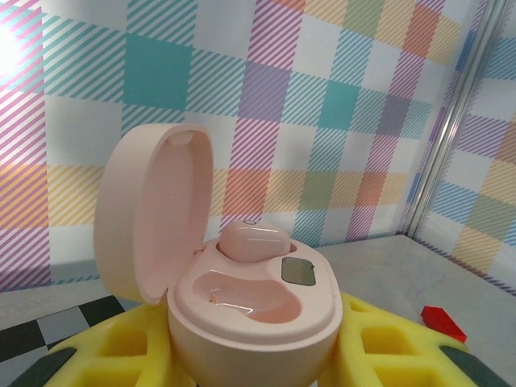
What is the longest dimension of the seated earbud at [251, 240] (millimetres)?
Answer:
21 mm
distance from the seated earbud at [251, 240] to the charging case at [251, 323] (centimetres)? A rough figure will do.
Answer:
3 cm
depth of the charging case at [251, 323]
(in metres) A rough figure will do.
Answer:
0.06 m
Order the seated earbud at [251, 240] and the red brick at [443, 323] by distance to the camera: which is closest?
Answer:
The seated earbud
